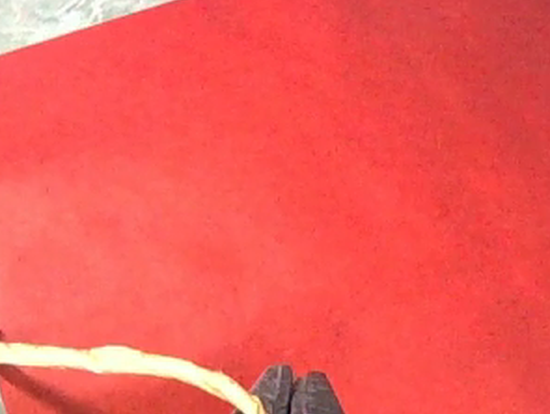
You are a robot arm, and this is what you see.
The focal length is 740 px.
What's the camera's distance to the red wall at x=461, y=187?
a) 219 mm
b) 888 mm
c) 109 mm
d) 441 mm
a) 219 mm

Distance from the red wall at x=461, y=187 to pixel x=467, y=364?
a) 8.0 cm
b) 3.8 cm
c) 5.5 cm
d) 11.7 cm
c) 5.5 cm

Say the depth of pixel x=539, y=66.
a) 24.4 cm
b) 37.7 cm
a) 24.4 cm

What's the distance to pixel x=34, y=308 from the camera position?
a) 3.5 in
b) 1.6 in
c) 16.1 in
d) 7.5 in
d) 7.5 in

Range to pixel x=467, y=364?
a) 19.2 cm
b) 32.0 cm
a) 19.2 cm

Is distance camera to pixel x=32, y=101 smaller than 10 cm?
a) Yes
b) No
b) No

